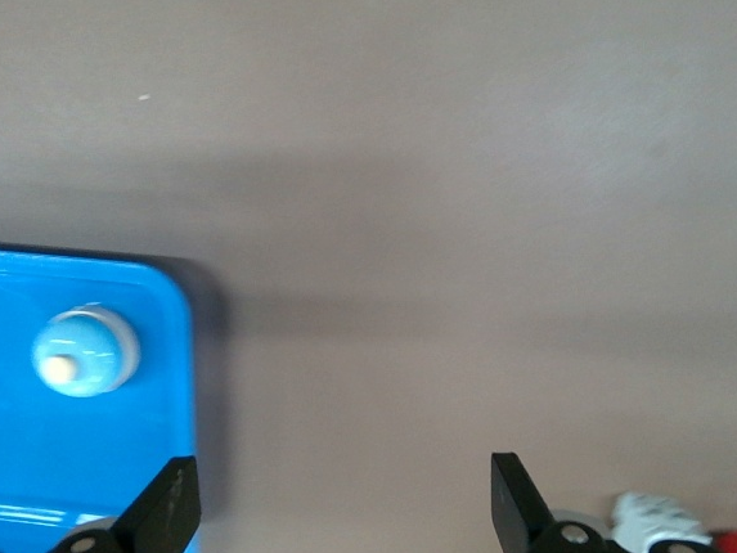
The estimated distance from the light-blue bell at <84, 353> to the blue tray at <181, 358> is 6.6 cm.
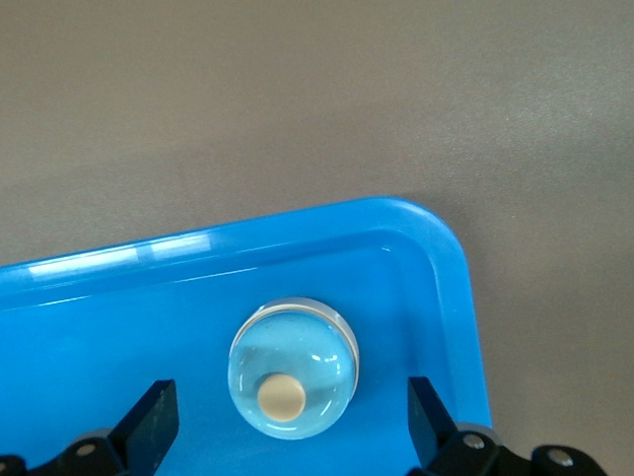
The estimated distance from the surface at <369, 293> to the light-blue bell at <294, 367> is 5.4 cm.
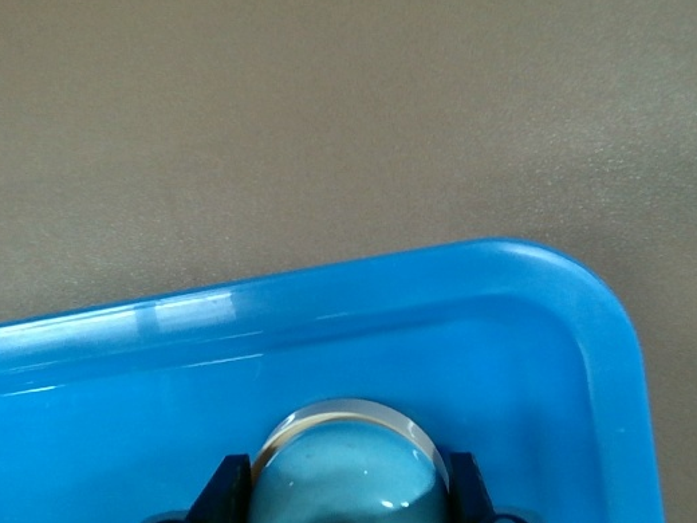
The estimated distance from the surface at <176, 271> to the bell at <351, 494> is 9.0 cm.
